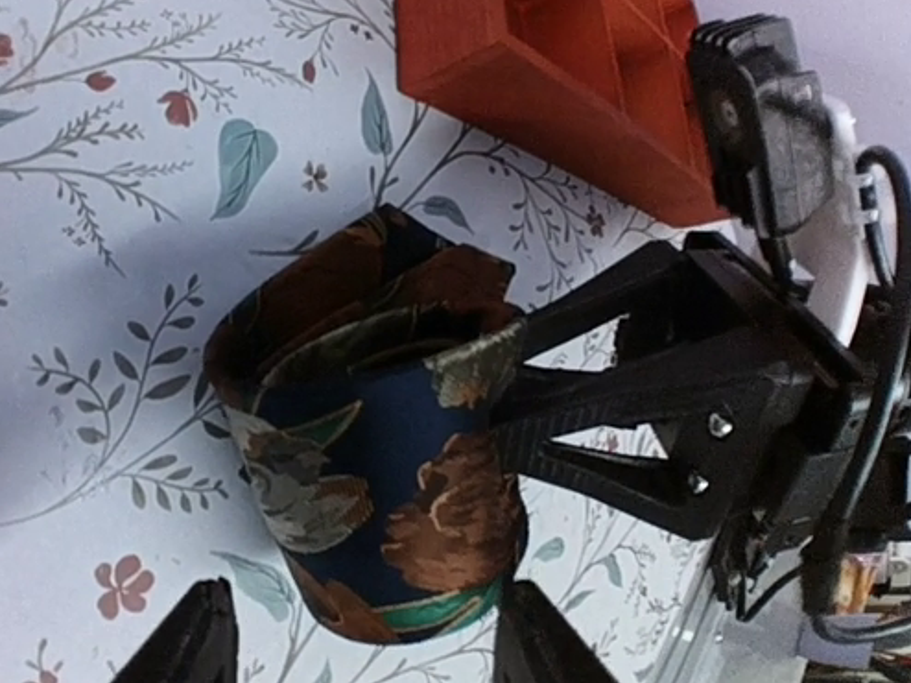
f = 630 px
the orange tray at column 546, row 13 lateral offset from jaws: right 8.9 centimeters
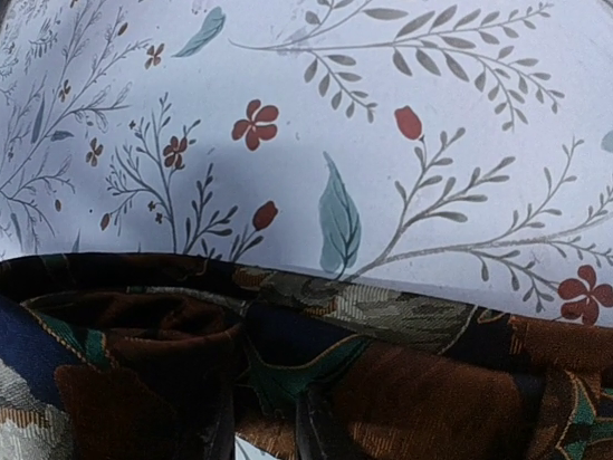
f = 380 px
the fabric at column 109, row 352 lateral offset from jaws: left 2.9 centimeters
